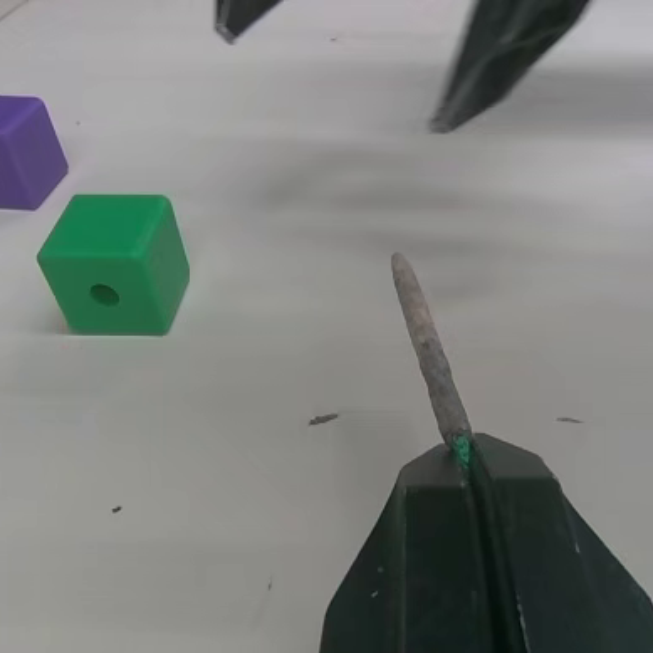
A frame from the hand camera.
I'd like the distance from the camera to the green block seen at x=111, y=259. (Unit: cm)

approximately 17.0 cm

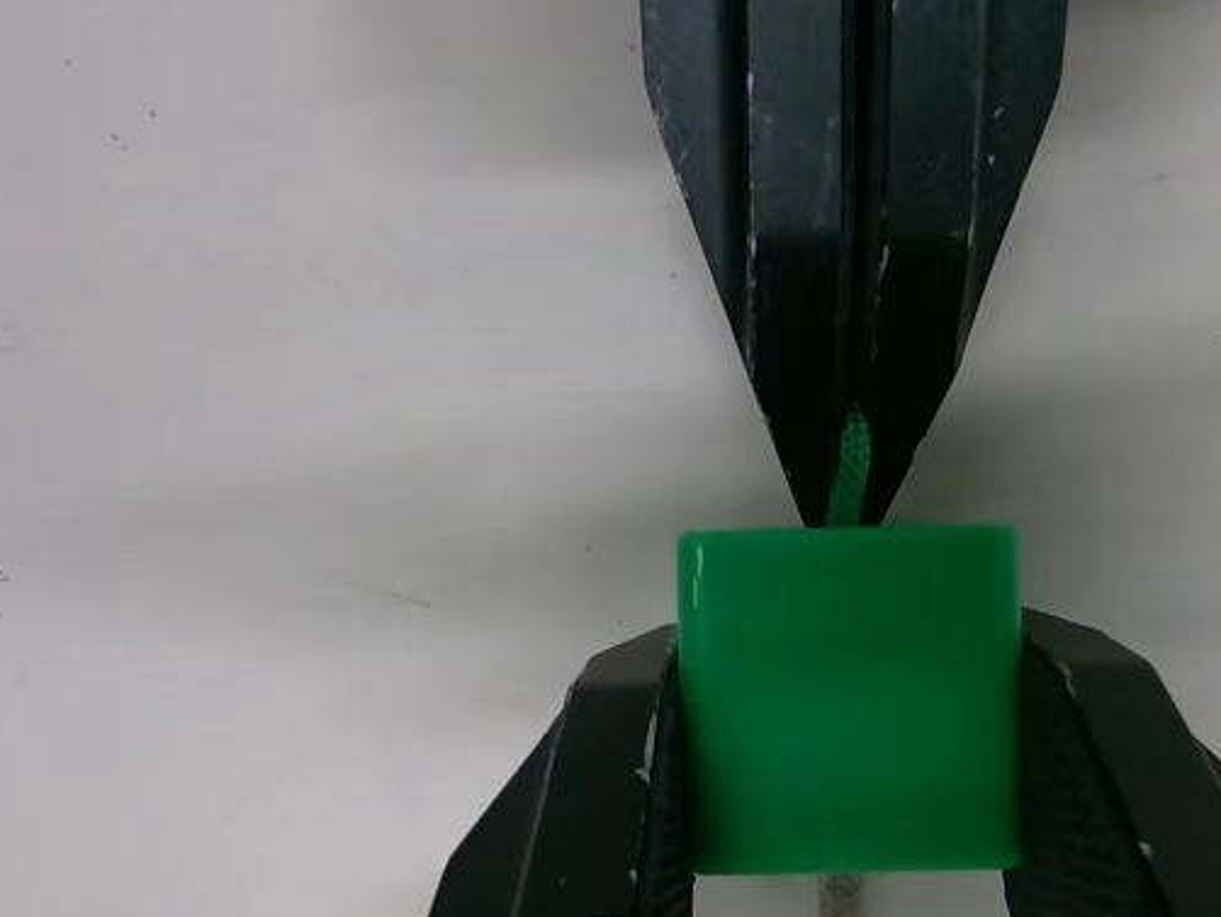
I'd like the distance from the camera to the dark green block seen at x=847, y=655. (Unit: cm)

approximately 7.9 cm

